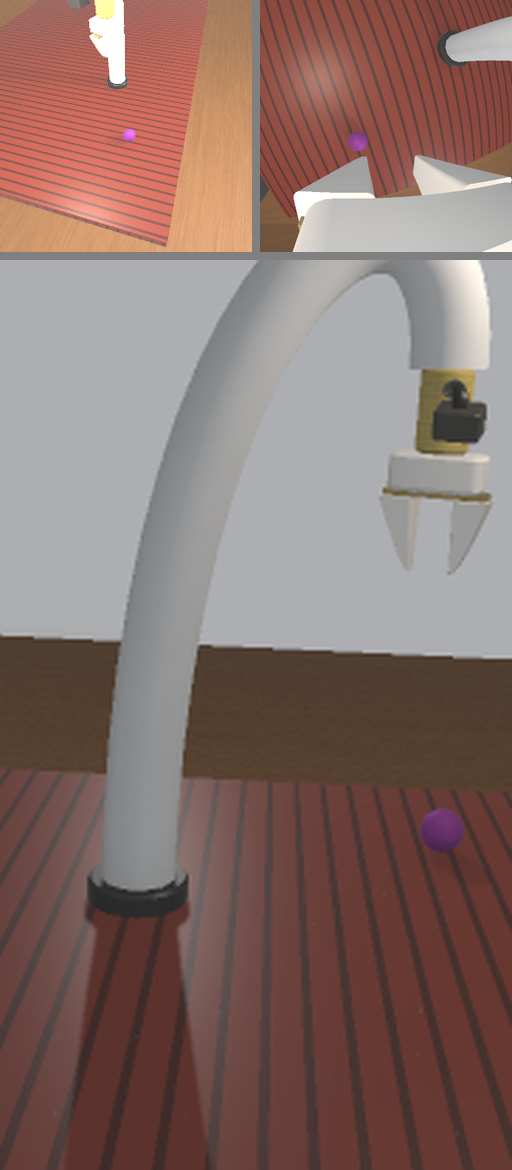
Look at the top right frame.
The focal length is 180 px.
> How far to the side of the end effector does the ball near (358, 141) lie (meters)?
Left by 0.023m.
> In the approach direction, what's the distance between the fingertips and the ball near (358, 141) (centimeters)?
25.3cm.
